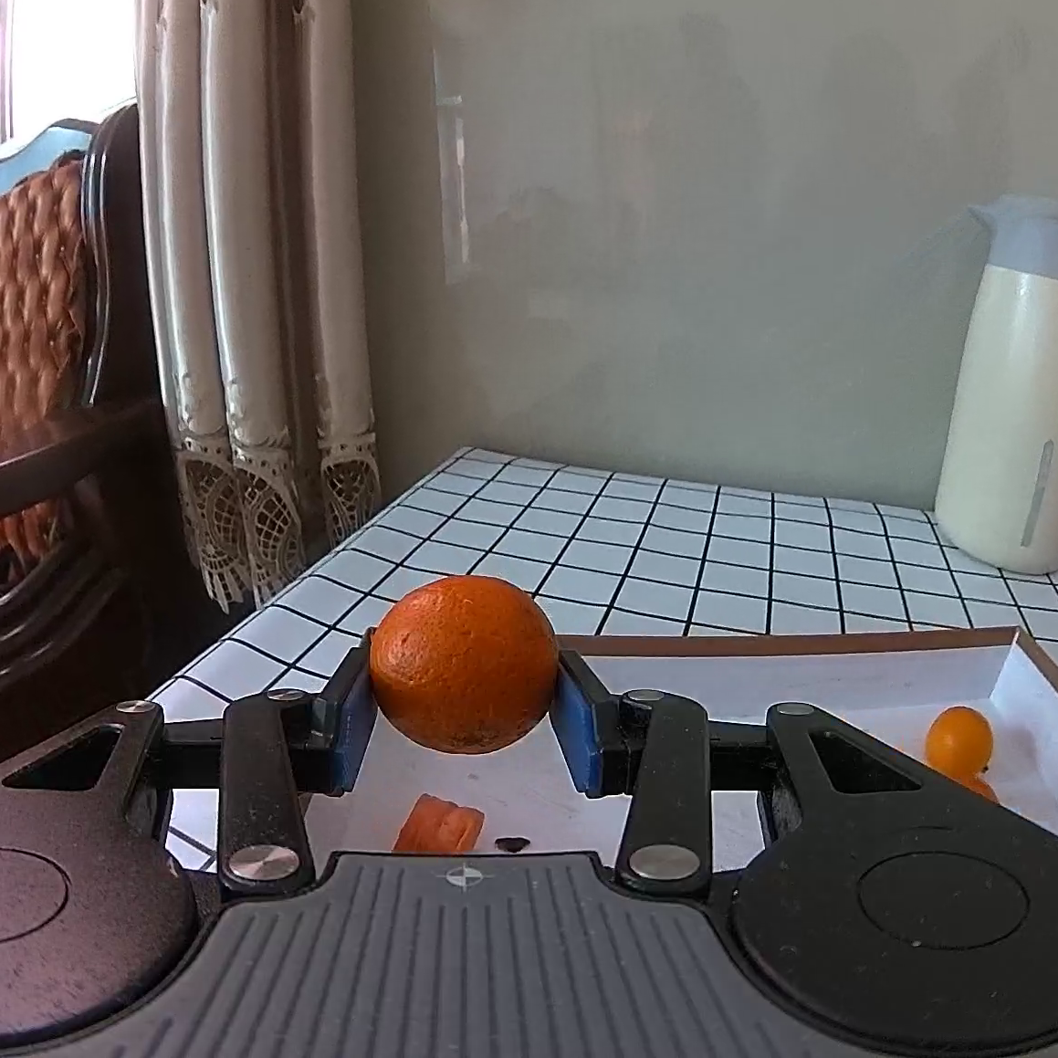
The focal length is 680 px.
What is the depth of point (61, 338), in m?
0.619
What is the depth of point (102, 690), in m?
0.630
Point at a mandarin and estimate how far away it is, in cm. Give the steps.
Location: (463, 660)
Opposite edges: (370, 665), (557, 665)
Apparent size = 557 − 370 = 187 px
True size ≈ 3.7 cm
Distance = focal length × true size / apparent size = 680 × 3.7 / 187 = 13.5 cm
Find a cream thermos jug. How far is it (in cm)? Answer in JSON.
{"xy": [1025, 434], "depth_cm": 35.1}
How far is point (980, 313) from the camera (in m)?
0.376
